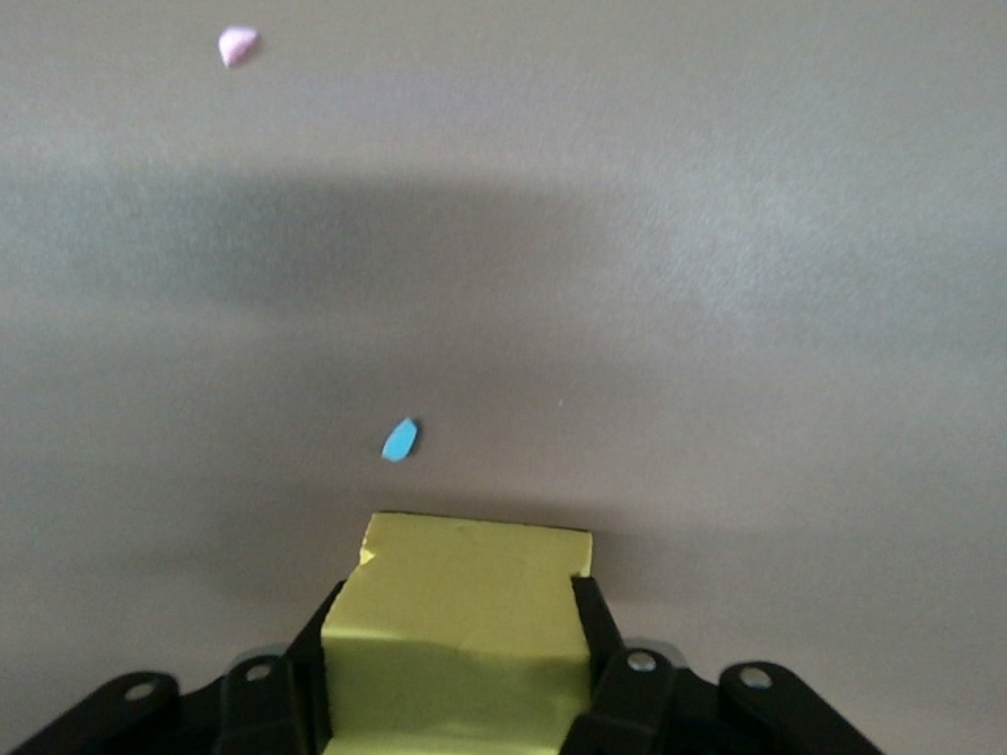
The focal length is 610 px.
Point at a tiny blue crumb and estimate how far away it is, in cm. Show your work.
Position in the image: (400, 444)
Edge pixels: (391, 462), (412, 421)
Apparent size = sqrt((412 - 391)^2 + (462 - 421)^2) = 46 px
True size: about 1.3 cm
Depth = focal length * true size / apparent size = 610 * 1.3 / 46 = 17.2 cm
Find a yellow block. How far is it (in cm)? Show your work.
Position in the image: (452, 636)
Edge pixels: (321, 633), (582, 638)
Apparent size = sqrt((582 - 321)^2 + (638 - 633)^2) = 261 px
True size: about 5.3 cm
Depth = focal length * true size / apparent size = 610 * 5.3 / 261 = 12.4 cm
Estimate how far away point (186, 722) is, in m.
0.104
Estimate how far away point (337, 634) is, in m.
0.121
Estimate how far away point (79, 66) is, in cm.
15.6
